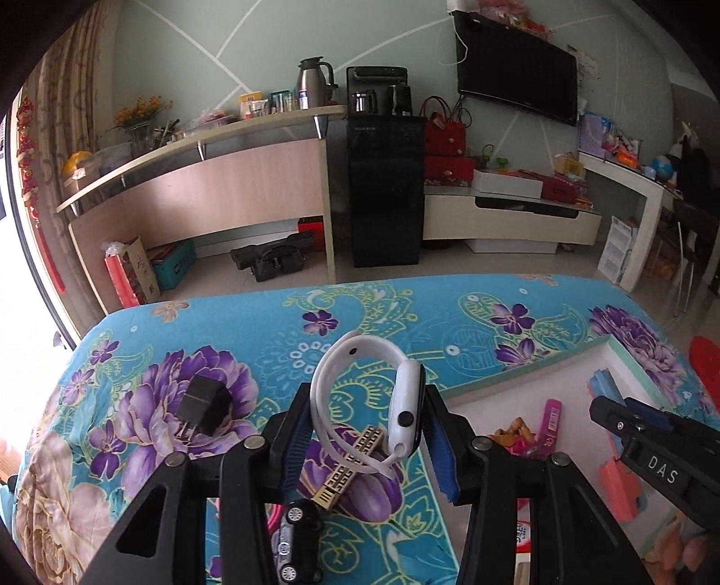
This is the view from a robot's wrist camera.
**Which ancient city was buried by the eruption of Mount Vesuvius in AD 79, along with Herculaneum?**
Pompeii was buried along with Herculaneum.

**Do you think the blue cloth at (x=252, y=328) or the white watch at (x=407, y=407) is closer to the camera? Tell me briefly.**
Going with the white watch.

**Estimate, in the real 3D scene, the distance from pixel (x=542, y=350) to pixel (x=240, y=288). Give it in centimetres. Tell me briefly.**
120.9 cm or so.

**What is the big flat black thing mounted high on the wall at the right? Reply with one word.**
Television

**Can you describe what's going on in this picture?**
Black gripper jaws hold a white looped band over a blue floral cloth scattered with small items, with a living room behind.

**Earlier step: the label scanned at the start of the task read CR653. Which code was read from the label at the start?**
The label read CR653.

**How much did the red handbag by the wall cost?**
Can't tell from the photo.

